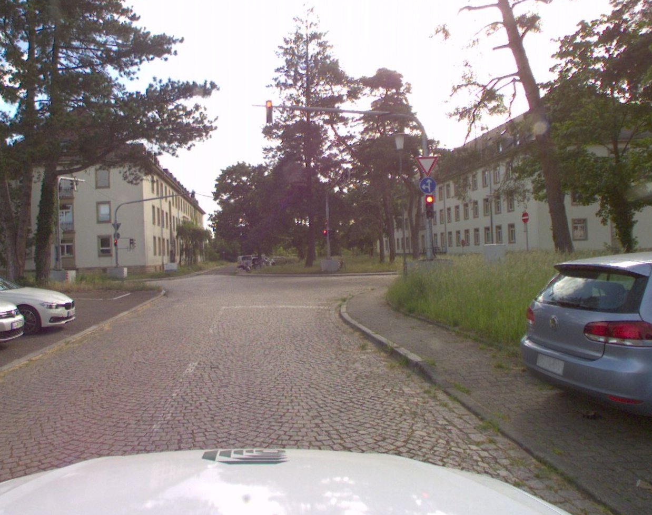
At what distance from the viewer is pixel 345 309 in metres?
14.1

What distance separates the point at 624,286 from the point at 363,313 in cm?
851

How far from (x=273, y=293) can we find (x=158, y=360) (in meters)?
13.8

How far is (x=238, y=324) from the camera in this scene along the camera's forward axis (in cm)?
1160

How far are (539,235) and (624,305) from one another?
55.0 m

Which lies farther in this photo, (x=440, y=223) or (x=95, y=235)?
(x=440, y=223)

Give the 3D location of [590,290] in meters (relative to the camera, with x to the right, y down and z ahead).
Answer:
(2.63, 0.34, 5.82)

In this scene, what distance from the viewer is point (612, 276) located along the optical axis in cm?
486

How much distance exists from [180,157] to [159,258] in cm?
3752

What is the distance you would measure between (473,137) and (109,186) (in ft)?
123

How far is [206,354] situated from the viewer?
26.3 ft

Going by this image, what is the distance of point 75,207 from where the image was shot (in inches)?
1923

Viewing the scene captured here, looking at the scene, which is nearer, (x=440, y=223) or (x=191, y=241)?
(x=191, y=241)

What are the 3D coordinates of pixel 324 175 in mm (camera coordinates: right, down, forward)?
(-466, -6725, 43178)

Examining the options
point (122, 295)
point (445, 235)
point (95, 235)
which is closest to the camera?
point (122, 295)

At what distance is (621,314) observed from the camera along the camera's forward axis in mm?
4562

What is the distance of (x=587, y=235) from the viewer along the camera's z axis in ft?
187

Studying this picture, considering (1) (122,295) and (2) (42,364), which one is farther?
(1) (122,295)

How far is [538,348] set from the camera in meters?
5.29

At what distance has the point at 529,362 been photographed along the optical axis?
17.6 ft

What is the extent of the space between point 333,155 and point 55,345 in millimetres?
35726

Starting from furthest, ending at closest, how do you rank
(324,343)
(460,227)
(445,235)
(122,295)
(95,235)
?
(445,235) > (460,227) > (95,235) > (122,295) > (324,343)

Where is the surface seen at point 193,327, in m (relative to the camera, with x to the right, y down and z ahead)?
(-3.05, 1.55, 11.16)
